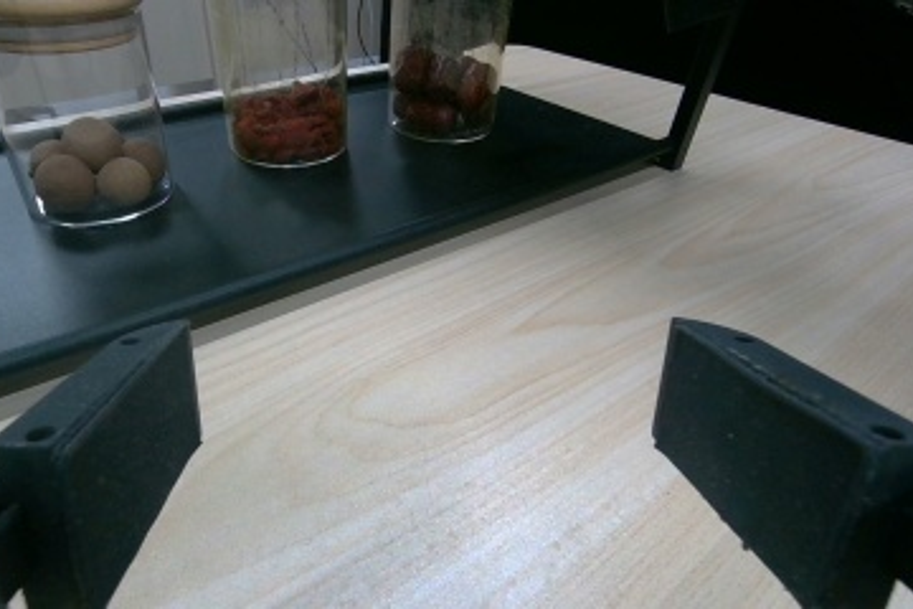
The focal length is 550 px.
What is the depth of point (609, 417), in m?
0.17
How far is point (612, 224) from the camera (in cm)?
26.5
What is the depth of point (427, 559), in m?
0.13
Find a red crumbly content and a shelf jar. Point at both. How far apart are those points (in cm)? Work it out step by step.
Red crumbly content: pixel (287, 120), depth ≈ 27.4 cm
Shelf jar: pixel (277, 36), depth ≈ 24.9 cm
Gap in the image plane ≈ 3.0 cm
Depth gap = 27.4 - 24.9 = 2.5 cm
Straight-line distance = sqrt(gap in the image plane^2 + depth gap^2) = sqrt(3.0^2 + 2.5^2) = 3.9 cm
